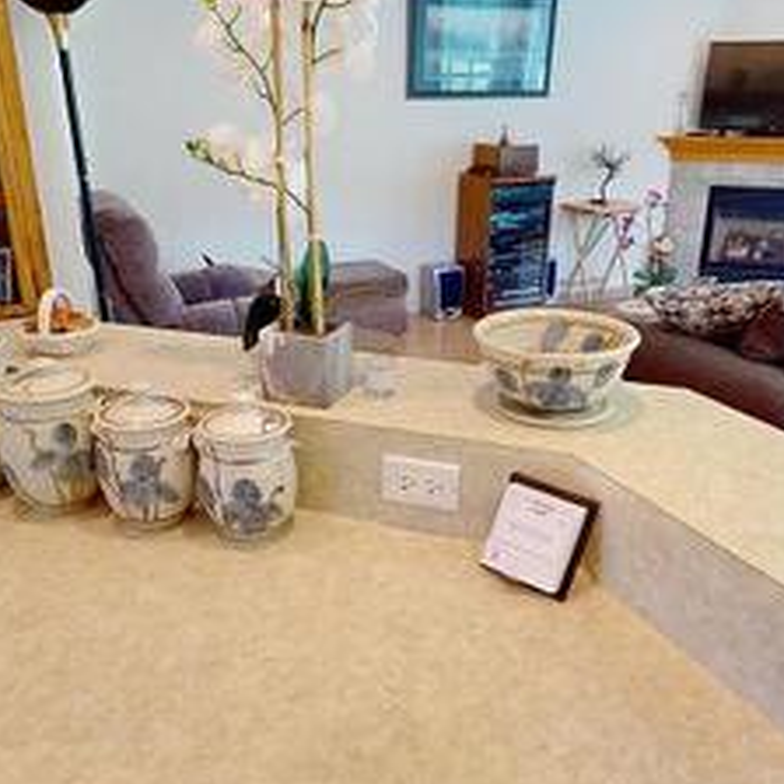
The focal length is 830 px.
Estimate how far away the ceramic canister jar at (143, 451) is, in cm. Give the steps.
Edge pixels: (144, 392), (144, 529)
True span: about 18.0 cm
Span in pixels = 529 - 392 = 137 px
Distance from the camera = focal length * true span / span in pixels = 830 * 18.0 / 137 = 109.1 cm
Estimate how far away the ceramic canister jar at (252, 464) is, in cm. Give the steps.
Edge pixels: (245, 403), (245, 541)
True span: about 17.6 cm
Span in pixels = 541 - 403 = 138 px
Distance from the camera = focal length * true span / span in pixels = 830 * 17.6 / 138 = 105.9 cm
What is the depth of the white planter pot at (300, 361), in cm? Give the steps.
Edge pixels: (260, 365), (355, 365)
True span: about 13.0 cm
Span in pixels = 355 - 260 = 95 px
Distance from the camera = focal length * true span / span in pixels = 830 * 13.0 / 95 = 113.6 cm
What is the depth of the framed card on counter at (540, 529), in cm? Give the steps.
Edge pixels: (555, 485), (518, 586)
True span: about 13.0 cm
Span in pixels = sqrt((555 - 518)^2 + (586 - 485)^2) = 108 px
Distance from the camera = focal length * true span / span in pixels = 830 * 13.0 / 108 = 99.9 cm
